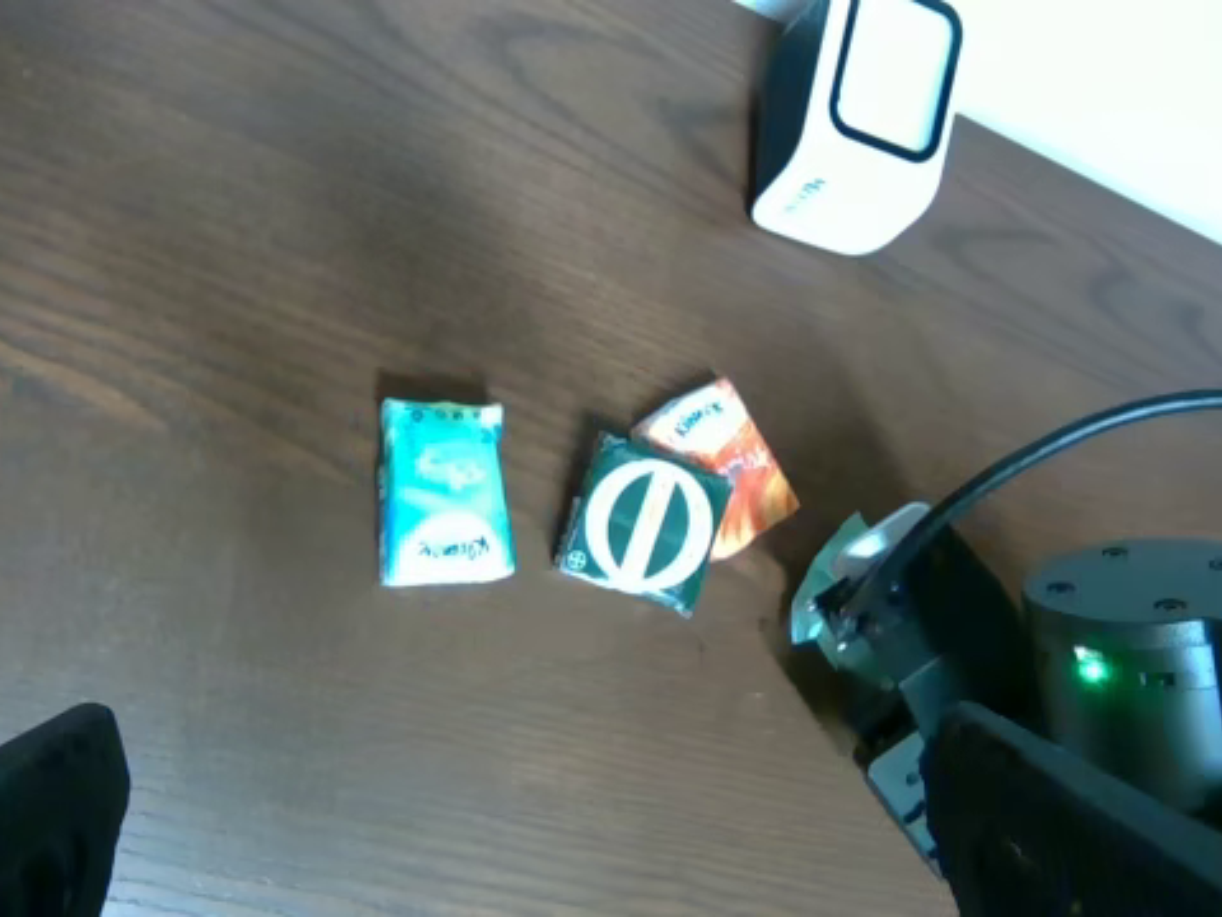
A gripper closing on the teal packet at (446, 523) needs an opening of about 4.9 cm.
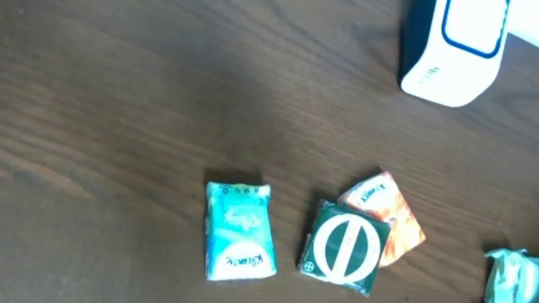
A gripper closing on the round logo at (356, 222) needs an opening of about 5.5 cm.
